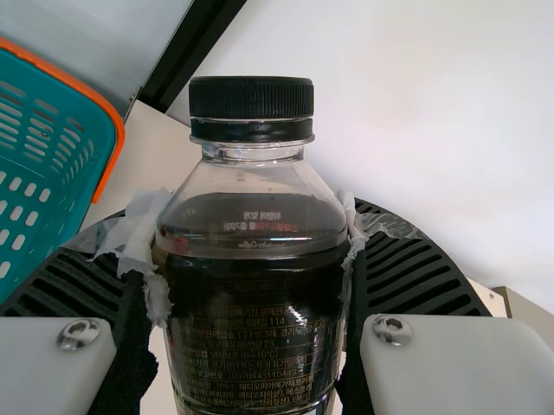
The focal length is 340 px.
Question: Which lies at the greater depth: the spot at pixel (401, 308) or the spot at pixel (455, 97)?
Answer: The spot at pixel (455, 97).

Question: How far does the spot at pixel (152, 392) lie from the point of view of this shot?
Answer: 13.9 inches.

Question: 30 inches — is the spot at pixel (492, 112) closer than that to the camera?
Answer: Yes.

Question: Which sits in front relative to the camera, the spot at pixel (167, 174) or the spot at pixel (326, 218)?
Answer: The spot at pixel (326, 218).

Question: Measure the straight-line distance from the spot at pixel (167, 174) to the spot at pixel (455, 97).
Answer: 15.8 inches.

